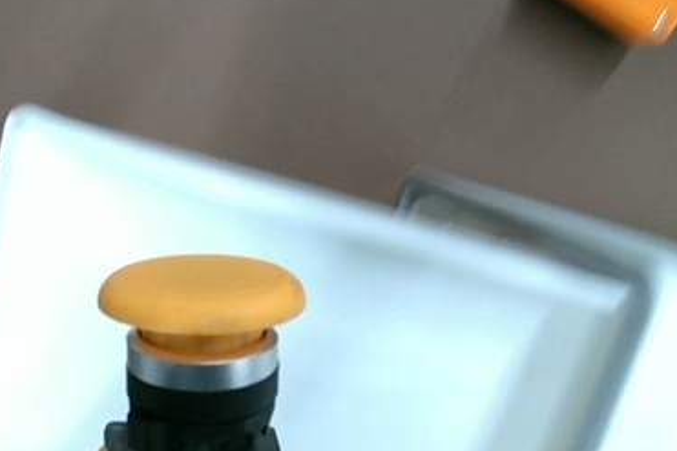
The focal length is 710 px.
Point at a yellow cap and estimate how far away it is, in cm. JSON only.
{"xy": [190, 304], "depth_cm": 12.9}
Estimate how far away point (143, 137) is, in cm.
47.3
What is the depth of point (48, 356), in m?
0.290
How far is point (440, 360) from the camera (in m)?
0.291
